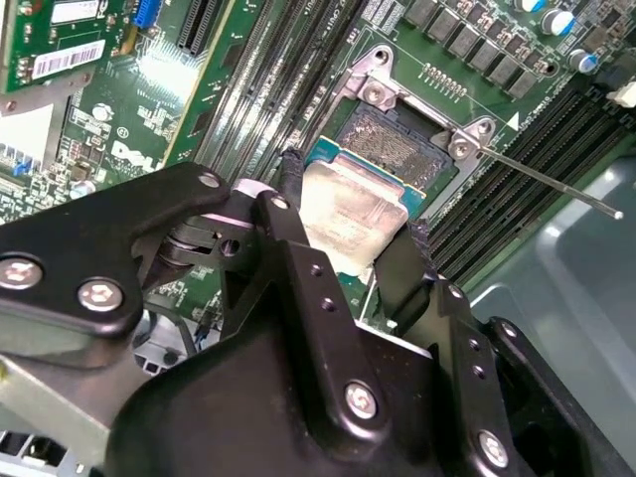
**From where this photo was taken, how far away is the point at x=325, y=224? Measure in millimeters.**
148 mm

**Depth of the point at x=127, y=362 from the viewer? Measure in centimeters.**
6 cm

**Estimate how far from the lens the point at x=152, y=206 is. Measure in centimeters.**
9 cm

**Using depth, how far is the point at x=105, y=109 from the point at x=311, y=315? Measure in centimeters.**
15 cm

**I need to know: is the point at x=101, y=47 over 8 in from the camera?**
nope

